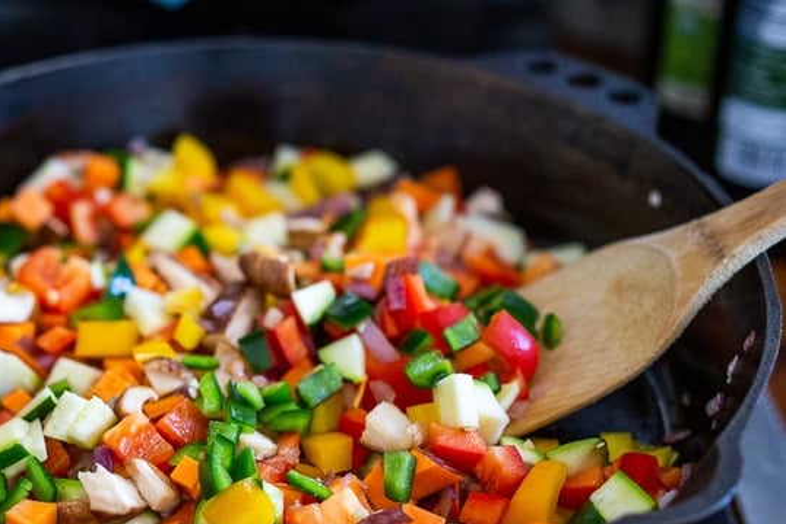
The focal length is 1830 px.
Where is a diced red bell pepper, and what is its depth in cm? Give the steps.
Pixel: (512, 345)
Opposite edges: (493, 316), (532, 375)
Span in the image = √((532 - 493)² + (375 - 316)²) = 71 px
Actual span ≈ 2.1 cm
Distance from the camera = focal length · actual span / span in the image = 1830 · 2.1 / 71 = 54.1 cm
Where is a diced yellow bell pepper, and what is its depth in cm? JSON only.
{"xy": [235, 514], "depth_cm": 47.6}
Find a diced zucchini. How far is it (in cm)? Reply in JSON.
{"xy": [608, 505], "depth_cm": 48.6}
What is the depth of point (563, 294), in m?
0.564
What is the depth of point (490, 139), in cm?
62.8
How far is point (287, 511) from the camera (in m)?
0.484
